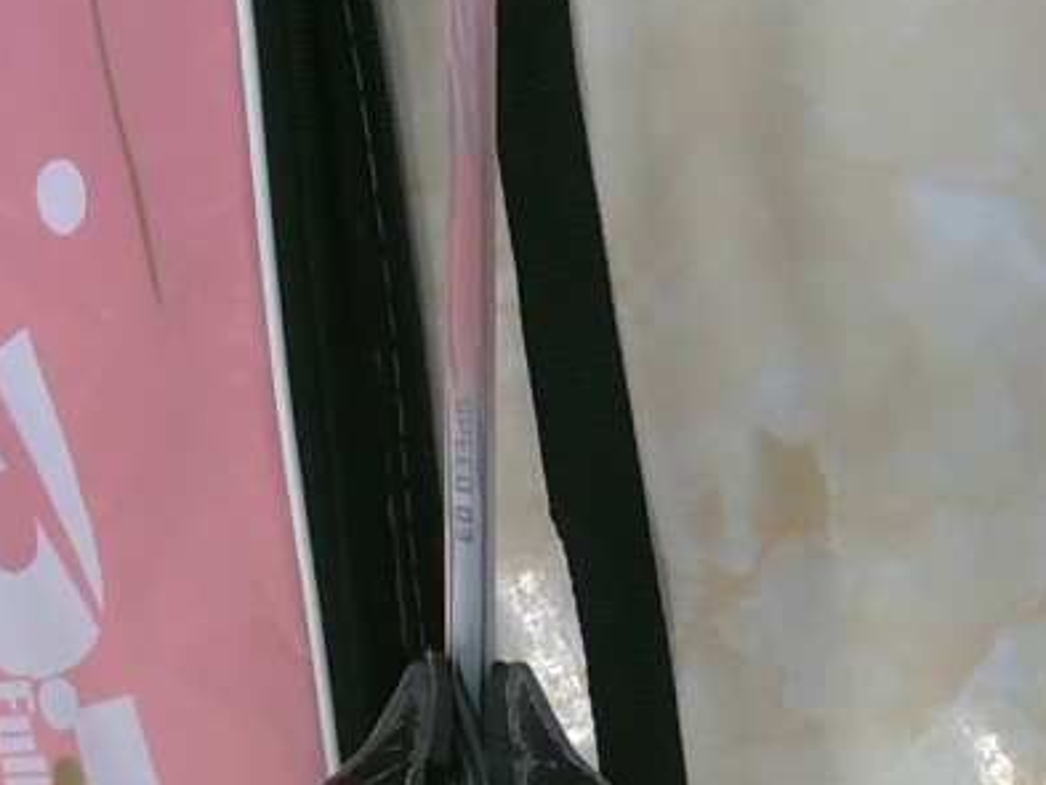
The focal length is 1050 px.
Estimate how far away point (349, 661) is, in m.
0.21
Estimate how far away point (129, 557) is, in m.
0.23
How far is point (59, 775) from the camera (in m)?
0.26
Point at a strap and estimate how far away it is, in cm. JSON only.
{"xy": [592, 464], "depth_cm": 20.2}
